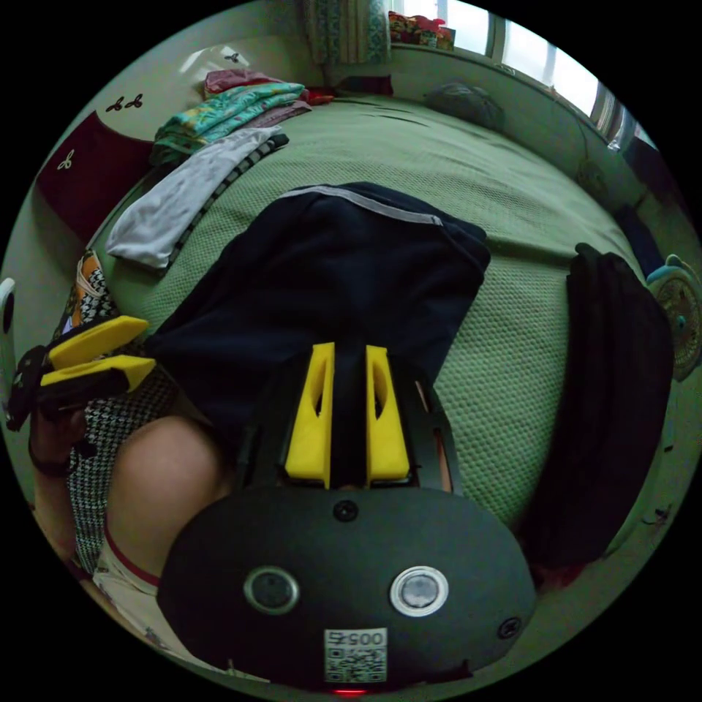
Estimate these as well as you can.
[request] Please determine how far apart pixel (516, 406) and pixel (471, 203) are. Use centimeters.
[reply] 29.2 cm.
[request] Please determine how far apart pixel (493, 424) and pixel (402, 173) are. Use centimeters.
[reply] 36.6 cm.
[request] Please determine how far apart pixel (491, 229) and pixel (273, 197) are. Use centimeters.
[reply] 31.3 cm.
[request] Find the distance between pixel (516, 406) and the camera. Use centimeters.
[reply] 15.4 cm.
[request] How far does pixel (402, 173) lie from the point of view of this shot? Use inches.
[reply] 9.6 in.
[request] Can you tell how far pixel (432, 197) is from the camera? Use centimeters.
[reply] 23.1 cm.
